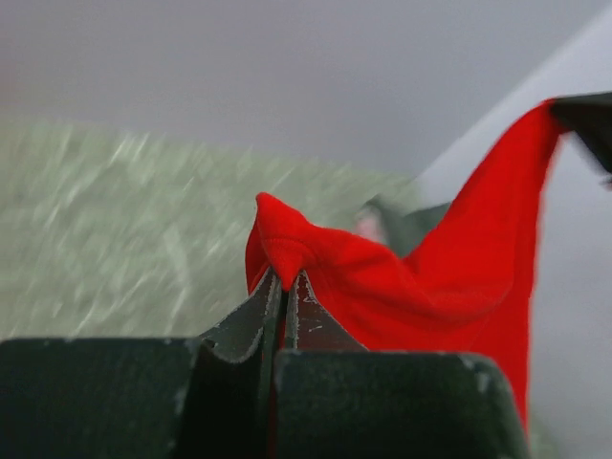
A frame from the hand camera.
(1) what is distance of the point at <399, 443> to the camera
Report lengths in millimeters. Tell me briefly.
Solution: The depth is 29mm.
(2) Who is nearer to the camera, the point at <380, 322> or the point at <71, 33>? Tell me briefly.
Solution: That's the point at <380, 322>.
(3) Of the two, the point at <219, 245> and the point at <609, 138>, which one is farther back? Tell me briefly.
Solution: It's the point at <219, 245>.
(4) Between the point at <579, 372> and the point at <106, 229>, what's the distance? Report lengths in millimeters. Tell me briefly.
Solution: Looks like 849mm.
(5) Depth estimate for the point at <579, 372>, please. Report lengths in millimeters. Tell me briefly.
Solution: 701mm, roughly.
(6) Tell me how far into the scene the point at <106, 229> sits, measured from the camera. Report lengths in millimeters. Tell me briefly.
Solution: Roughly 469mm from the viewpoint.
